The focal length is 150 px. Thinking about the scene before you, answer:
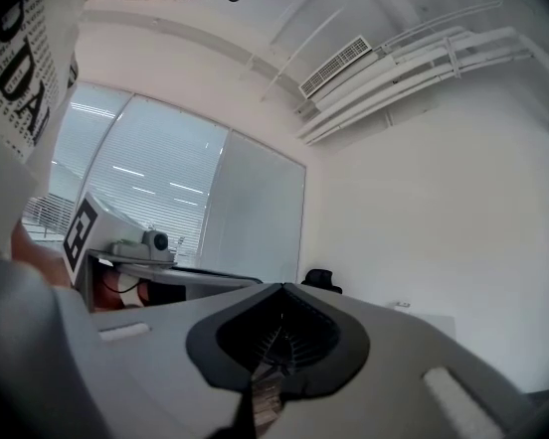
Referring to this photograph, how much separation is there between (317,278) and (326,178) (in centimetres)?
142.1

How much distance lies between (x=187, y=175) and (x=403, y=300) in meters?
2.300

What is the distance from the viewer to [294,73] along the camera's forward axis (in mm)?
1425

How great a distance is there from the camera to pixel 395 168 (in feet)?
4.152

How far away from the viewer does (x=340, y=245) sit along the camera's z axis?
172.3 cm

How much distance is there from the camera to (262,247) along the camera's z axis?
1.616 m

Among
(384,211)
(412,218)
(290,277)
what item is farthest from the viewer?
(290,277)

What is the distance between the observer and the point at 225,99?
150.5cm

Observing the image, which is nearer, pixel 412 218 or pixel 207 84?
pixel 412 218

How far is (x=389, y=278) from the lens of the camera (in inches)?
45.92

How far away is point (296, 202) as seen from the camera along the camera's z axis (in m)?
1.916

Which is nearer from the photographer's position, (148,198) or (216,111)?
(148,198)

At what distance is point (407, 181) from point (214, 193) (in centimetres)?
192.2

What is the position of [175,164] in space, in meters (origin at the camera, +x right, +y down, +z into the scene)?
(-0.937, -0.505, 1.225)

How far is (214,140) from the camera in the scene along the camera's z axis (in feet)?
4.688

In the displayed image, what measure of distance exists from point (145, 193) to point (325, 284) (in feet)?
6.433

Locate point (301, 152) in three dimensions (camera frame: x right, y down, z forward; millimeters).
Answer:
(397, -986, 2054)

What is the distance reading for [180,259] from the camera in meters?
1.196

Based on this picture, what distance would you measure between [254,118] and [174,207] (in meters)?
1.428

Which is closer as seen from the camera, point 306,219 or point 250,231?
point 250,231

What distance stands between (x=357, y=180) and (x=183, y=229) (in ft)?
6.482

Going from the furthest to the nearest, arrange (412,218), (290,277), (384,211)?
(290,277) > (384,211) > (412,218)

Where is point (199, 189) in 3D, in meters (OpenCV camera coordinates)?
(-0.714, -0.280, 1.332)
